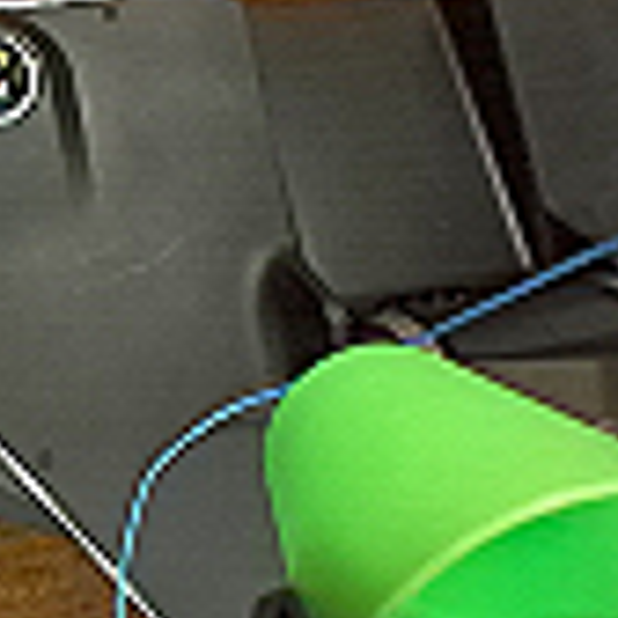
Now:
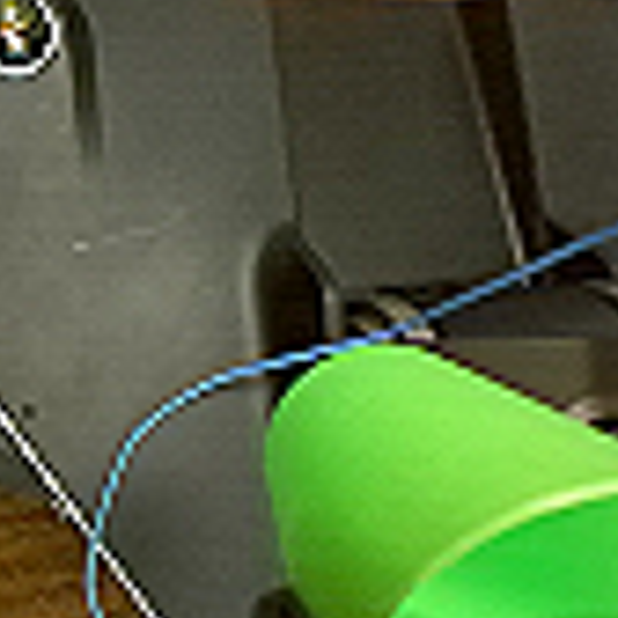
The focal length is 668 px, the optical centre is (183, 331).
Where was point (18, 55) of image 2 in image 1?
[1, 100]
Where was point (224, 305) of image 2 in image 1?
[229, 333]
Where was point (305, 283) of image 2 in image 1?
[305, 302]
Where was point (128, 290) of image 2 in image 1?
[132, 328]
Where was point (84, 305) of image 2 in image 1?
[89, 347]
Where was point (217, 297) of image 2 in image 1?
[221, 326]
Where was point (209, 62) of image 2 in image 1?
[192, 87]
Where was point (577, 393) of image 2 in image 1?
[594, 415]
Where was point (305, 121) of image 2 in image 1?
[293, 134]
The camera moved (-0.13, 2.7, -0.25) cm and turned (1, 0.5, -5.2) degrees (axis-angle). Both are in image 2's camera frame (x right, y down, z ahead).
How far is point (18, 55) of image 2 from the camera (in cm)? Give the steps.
In image 1: (1, 100)
Lens distortion: small
Corrected for the turn = (1, 100) rotated by (-1, -0.5, 5.2) degrees = (17, 97)
Shift in y = 97 - 55 = 42 px
Pixels from centre = 97 - 331 = -234 px
Depth = (focal length * move down - pixels from centre * move ahead) / shift = (668 * 2.7 - (-234) * (-0.25)) / 42 = (1803.6 - 58.5) / 42 = 1745.1 / 42 = 41.5 cm
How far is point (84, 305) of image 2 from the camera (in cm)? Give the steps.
In image 1: (89, 347)
Lens distortion: small
Corrected for the turn = (89, 347) rotated by (-1, -0.5, 5.2) degrees = (81, 350)
Shift in y = 350 - 305 = 45 px
Pixels from centre = 350 - 331 = 19 px
Depth = (focal length * move down - pixels from centre * move ahead) / shift = (668 * 2.7 - 19 * (-0.25)) / 45 = (1803.6 - (-4.75)) / 45 = 1808.35 / 45 = 40.2 cm
